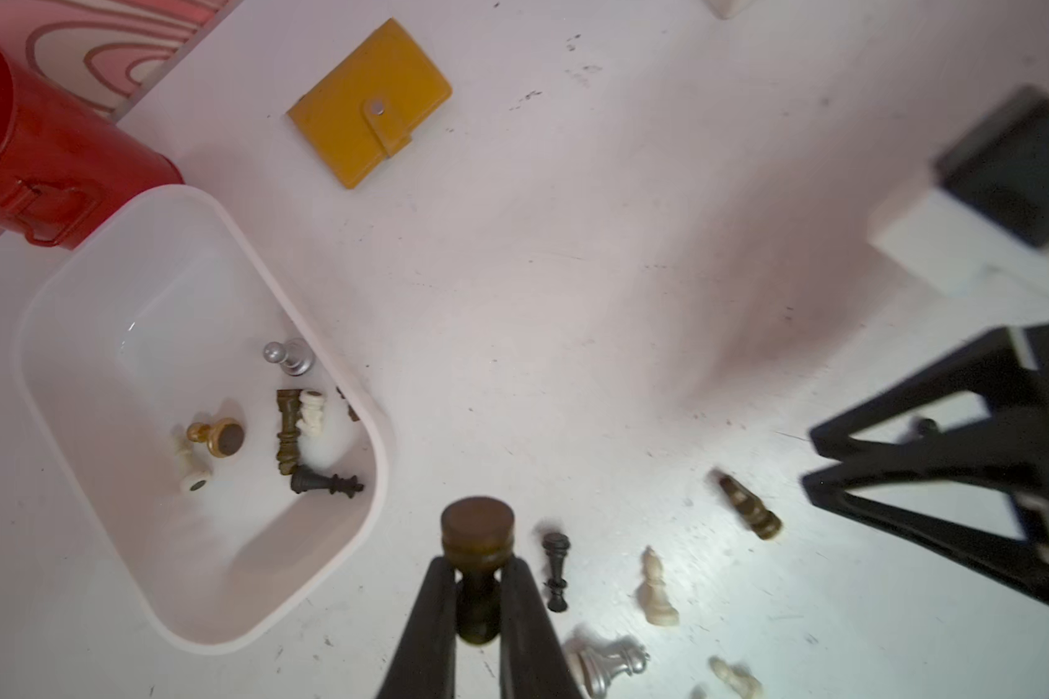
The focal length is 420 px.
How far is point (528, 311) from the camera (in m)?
0.290
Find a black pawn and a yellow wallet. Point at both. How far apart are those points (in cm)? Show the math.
Black pawn: pixel (556, 544), depth ≈ 25.9 cm
Yellow wallet: pixel (357, 115), depth ≈ 30.3 cm
Offset across the image ≈ 30.5 cm
Depth offset = 30.3 - 25.9 = 4.4 cm
Straight-line distance = sqrt(offset across the image^2 + depth offset^2) = sqrt(30.5^2 + 4.4^2) = 30.8 cm
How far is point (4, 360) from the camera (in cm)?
32.9
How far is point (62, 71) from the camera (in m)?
0.324
